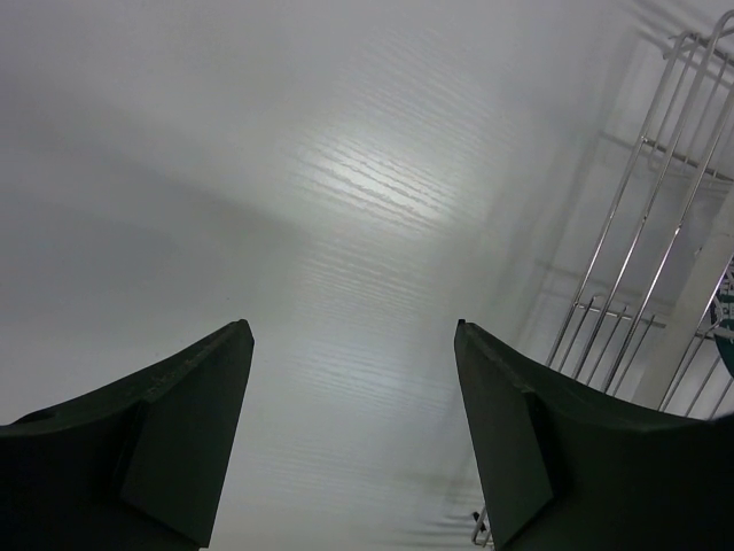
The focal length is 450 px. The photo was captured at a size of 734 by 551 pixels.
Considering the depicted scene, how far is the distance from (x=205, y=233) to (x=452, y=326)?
162 mm

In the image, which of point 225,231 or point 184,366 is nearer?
point 184,366

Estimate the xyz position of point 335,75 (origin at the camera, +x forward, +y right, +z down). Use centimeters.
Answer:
(22.8, -1.8, -10.2)

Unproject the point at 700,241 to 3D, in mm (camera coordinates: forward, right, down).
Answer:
(340, 251, -26)

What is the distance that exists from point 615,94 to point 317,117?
193 millimetres

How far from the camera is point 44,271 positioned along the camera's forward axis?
0.215 m

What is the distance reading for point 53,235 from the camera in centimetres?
21.1

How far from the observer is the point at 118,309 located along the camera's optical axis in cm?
23.0

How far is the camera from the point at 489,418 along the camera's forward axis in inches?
4.35

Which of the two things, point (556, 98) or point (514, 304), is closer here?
point (556, 98)

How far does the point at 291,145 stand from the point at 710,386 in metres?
0.414

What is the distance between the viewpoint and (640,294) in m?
0.338

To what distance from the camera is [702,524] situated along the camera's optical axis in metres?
0.045

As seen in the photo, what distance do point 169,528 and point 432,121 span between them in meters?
0.223

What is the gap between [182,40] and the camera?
20.4 centimetres

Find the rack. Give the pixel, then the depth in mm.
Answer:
(642,230), 321 mm

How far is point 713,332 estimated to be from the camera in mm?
368

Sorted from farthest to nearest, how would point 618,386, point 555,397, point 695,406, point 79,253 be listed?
point 695,406, point 618,386, point 79,253, point 555,397
